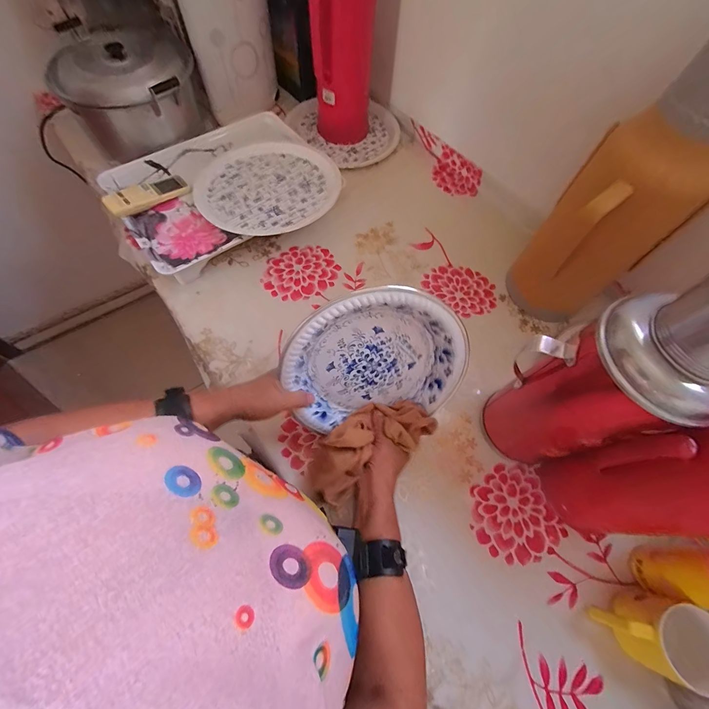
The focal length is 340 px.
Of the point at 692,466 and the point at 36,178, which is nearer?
the point at 692,466

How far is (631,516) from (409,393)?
30.8cm

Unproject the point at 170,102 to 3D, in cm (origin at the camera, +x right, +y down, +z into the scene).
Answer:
(-37.3, -51.3, 68.2)

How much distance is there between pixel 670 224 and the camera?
46.3 cm

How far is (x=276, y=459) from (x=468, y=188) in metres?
0.760

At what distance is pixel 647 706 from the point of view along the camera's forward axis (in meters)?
0.420

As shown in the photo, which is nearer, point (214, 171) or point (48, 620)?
point (48, 620)

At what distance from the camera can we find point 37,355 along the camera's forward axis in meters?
1.457

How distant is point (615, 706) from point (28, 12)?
166.1cm

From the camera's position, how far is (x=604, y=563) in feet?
1.604

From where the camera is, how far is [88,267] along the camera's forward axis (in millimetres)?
1415

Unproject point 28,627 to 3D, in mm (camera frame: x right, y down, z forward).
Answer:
(-140, 117, 144)

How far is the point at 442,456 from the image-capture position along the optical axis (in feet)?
1.770

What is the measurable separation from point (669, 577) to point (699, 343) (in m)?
0.365

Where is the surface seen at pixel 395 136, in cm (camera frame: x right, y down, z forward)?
(10.7, -57.0, 87.8)

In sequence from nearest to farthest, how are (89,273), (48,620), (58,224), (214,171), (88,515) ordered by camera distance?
(48,620) → (88,515) → (214,171) → (58,224) → (89,273)

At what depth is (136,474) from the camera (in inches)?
9.13

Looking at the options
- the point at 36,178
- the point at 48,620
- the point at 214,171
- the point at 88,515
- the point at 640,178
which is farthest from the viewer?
the point at 36,178

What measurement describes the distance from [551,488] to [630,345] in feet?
1.056

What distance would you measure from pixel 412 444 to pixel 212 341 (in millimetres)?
396

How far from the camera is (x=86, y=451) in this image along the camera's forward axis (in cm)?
23.1

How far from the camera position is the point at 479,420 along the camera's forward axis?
56.8 cm
